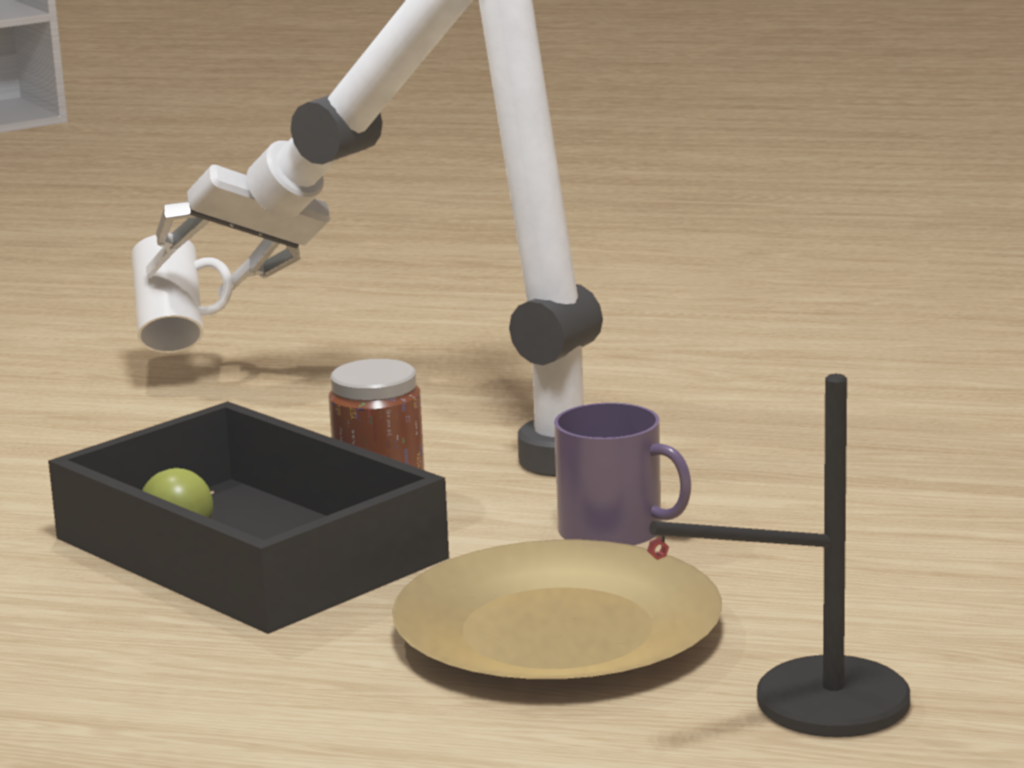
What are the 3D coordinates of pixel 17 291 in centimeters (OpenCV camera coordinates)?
(-59.5, -11.1, 282.6)

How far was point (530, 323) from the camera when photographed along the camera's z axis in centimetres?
215.2

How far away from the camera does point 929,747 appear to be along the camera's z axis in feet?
5.479

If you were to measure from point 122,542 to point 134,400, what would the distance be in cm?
44.3

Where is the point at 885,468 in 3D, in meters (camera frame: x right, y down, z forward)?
(0.347, 0.078, 2.178)

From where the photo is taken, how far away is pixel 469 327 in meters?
2.627

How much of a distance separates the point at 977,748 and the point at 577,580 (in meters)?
0.407

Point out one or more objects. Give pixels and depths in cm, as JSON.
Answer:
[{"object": "plate", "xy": [556, 609], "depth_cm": 190.3}]

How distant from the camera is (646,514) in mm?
2029

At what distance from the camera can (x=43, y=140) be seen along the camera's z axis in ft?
11.753

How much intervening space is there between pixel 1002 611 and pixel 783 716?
0.271 m

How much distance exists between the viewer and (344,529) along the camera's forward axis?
192.4 centimetres

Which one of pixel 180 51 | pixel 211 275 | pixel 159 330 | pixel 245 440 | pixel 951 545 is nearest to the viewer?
pixel 951 545

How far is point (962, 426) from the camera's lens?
89.55 inches

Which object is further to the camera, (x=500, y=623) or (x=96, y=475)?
(x=96, y=475)

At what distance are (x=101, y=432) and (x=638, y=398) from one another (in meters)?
0.542

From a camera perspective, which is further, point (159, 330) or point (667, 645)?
point (159, 330)

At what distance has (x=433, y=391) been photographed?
242.8 centimetres
